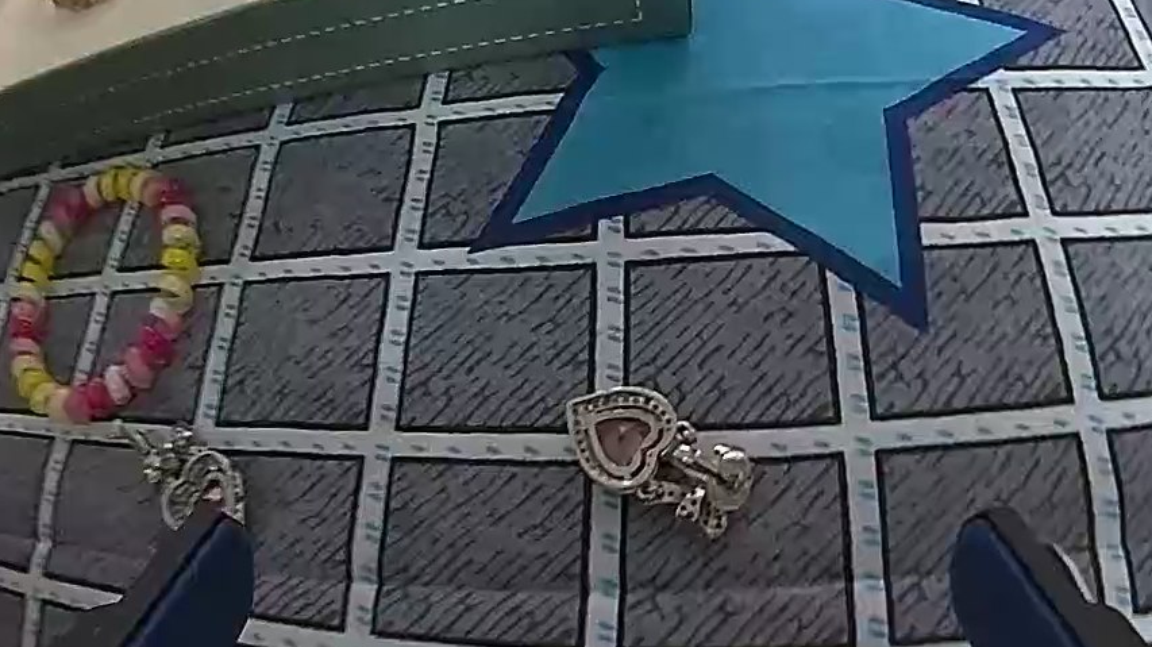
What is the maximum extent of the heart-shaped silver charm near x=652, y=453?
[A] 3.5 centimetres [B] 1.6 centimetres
[A] 3.5 centimetres
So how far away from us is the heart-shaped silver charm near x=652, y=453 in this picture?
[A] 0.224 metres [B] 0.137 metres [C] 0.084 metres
[B] 0.137 metres
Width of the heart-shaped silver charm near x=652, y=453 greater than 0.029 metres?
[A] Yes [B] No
[B] No
